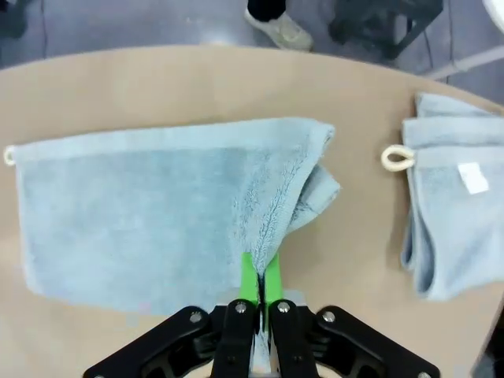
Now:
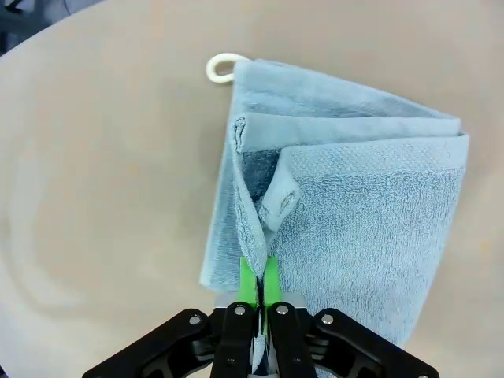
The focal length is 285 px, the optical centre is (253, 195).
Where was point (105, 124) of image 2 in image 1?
out of view
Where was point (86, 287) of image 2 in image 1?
out of view
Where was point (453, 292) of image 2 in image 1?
hidden
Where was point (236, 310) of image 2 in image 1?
on the gripper
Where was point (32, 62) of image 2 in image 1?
out of view
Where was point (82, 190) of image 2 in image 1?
out of view
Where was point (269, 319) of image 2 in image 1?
on the gripper
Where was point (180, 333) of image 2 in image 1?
on the gripper
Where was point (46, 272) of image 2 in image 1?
out of view
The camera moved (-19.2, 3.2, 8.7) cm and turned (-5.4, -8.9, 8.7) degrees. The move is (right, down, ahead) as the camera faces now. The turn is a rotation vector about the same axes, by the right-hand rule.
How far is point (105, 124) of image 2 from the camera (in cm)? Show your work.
Match in image 1: out of view, so can't triangulate
Depth ≈ 19.6 cm
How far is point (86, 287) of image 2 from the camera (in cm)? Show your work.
Match in image 1: out of view, so can't triangulate
Depth ≈ 24.2 cm
